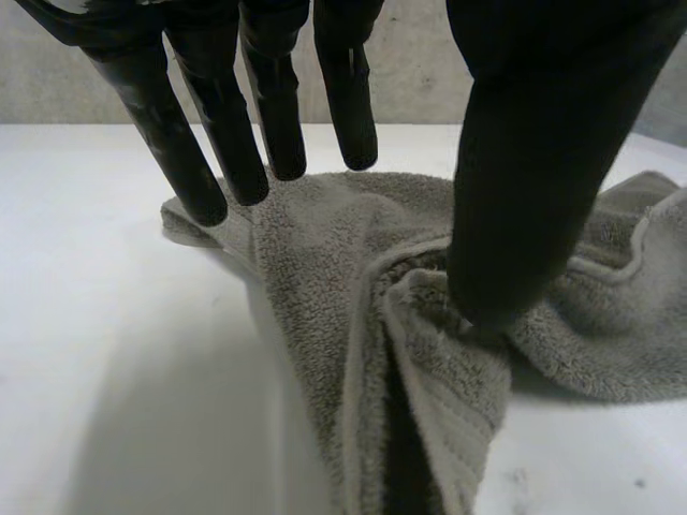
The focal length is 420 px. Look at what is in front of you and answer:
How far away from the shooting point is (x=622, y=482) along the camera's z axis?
180mm

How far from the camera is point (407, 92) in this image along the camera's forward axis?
74.8 centimetres

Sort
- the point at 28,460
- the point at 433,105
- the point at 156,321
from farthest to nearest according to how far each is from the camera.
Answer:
the point at 433,105 > the point at 156,321 > the point at 28,460

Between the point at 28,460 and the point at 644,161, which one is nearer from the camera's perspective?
the point at 28,460

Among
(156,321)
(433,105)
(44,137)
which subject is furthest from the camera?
(433,105)

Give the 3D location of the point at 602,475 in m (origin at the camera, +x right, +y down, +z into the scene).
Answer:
(0.112, 0.094, 0.181)

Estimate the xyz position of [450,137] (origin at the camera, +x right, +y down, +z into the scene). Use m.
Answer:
(0.183, -0.214, 0.728)

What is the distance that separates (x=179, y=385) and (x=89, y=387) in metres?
0.043

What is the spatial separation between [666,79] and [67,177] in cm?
108.5

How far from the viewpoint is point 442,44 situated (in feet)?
2.364

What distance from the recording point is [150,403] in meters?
0.198

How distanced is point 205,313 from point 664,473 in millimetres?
246

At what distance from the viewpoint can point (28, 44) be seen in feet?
1.928

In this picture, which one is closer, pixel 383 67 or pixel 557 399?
pixel 557 399

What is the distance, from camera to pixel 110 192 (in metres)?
0.429

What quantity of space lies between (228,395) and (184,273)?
11.9cm

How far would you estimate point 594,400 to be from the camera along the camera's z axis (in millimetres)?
200

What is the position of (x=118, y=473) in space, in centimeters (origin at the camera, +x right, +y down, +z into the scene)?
(-9.1, 8.5, 16.7)

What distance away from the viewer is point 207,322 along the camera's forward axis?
0.822 ft

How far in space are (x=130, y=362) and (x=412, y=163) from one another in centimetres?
48.0

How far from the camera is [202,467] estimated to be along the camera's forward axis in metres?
0.173

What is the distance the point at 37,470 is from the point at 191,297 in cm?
12.2

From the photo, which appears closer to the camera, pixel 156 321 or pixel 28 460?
pixel 28 460
